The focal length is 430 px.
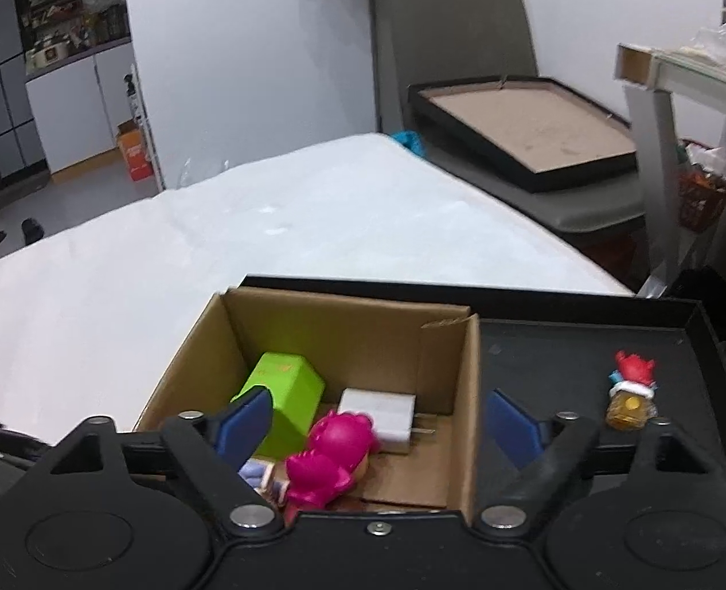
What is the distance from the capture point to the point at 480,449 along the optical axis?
261 millimetres

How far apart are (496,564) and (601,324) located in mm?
335

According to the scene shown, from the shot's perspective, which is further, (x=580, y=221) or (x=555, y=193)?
(x=555, y=193)

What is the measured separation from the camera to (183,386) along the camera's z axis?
8.31 inches

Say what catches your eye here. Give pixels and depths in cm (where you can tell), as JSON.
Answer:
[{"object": "cardboard box", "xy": [344, 331], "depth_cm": 24.9}, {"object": "green block", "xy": [284, 394], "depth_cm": 23.7}, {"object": "black-framed board", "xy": [527, 136], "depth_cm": 68.1}, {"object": "black tray", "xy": [567, 348], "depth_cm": 31.5}, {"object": "white plug", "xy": [378, 411]}, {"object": "cluttered desk", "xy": [710, 79], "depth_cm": 23.3}]

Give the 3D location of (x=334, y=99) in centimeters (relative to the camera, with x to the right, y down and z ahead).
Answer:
(-11.9, -77.3, 157.3)

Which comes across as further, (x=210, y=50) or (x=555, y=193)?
(x=210, y=50)

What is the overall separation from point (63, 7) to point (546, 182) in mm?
3120

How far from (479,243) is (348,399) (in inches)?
9.98

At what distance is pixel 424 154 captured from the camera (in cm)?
71.4

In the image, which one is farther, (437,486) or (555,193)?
(555,193)

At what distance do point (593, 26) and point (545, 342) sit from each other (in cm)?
79.8

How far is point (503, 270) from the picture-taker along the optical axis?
40.7 cm

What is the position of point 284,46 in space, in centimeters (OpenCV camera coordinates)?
(-29.5, -91.0, 136.6)

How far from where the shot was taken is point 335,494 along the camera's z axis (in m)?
0.201

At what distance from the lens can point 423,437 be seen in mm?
263

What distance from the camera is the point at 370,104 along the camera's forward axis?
165.9cm

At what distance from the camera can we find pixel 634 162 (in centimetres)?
63.4
